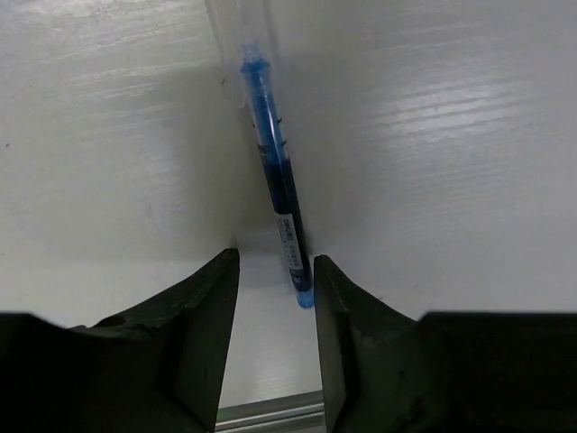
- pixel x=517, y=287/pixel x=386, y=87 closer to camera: pixel x=386, y=87
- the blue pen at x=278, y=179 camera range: 125mm
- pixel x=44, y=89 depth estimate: 105mm
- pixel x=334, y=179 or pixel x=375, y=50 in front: pixel x=375, y=50
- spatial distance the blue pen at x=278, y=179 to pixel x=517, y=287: 151mm
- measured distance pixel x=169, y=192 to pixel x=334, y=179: 62mm
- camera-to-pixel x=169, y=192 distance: 131mm
